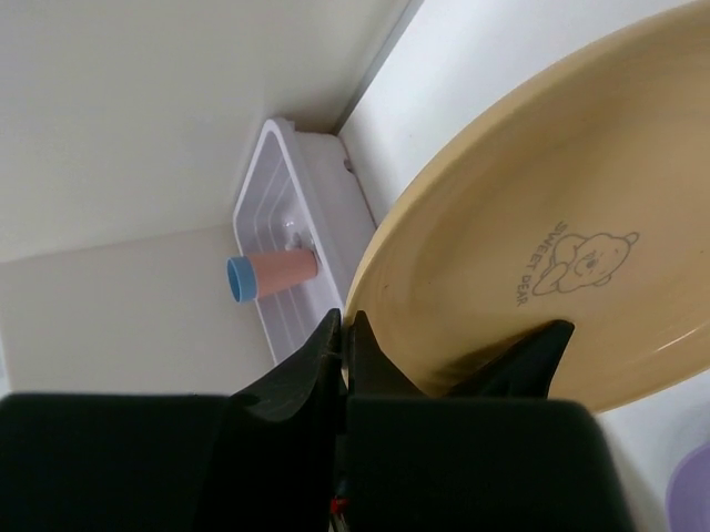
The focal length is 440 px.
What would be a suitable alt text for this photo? A black gripper holds the edge of a tan dish, with a white plastic tub in the background.
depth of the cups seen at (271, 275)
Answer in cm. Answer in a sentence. The cups seen at (271, 275) sits about 80.5 centimeters away.
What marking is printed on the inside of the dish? It has a line drawing of a cartoon bear with lettering curving beside it.
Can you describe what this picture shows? A robot or hand-held gripper is grasping a large tan dish above a white surface, with a pink and blue cup-like item by a white tub and part of a purple object at the lower right.
